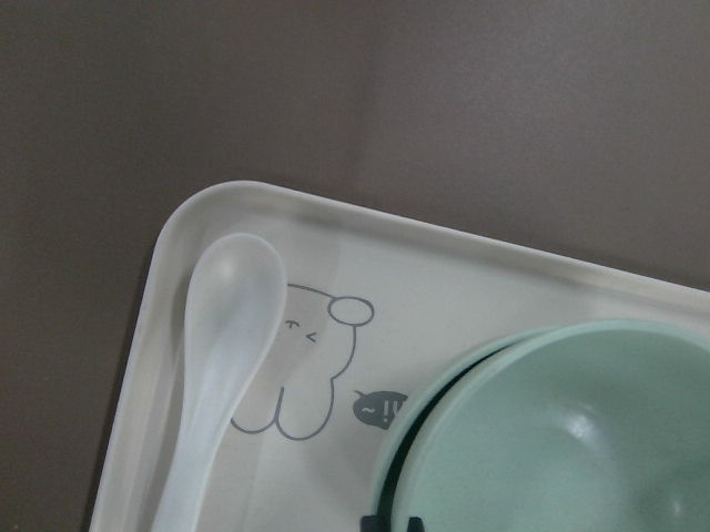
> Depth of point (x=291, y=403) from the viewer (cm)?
About 21.1 cm
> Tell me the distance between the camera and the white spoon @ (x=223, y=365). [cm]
About 19.6 cm
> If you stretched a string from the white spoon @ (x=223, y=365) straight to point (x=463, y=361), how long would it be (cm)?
About 9.6 cm
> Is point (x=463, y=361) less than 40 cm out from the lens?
Yes
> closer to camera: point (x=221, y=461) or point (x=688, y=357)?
Point (x=688, y=357)
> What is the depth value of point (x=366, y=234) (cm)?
About 21.4 cm
